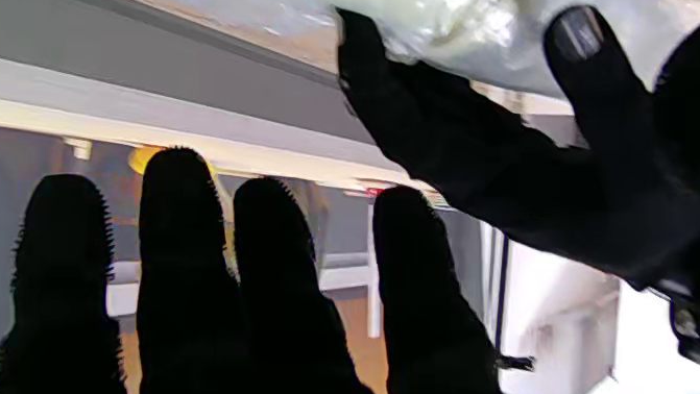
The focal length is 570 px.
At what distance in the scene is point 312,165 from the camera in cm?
69.8

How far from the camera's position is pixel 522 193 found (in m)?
0.23

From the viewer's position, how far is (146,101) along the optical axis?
511mm

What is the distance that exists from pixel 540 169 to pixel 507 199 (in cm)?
1.7

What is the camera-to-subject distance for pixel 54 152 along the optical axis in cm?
44.3

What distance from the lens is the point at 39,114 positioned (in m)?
0.43

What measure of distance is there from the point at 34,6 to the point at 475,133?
38.2 cm

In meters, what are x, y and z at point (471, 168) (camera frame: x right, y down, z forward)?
(0.047, -0.012, 0.225)

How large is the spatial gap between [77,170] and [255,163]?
20.5cm

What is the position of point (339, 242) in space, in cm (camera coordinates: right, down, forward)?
(-1.5, 5.6, 74.4)

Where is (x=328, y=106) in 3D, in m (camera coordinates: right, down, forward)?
(-0.029, -0.117, 0.727)

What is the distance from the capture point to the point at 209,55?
571 mm

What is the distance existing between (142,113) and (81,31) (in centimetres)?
8.9

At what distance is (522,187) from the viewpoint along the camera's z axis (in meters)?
0.23

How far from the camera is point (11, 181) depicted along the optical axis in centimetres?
41.7

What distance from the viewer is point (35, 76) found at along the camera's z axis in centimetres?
42.8
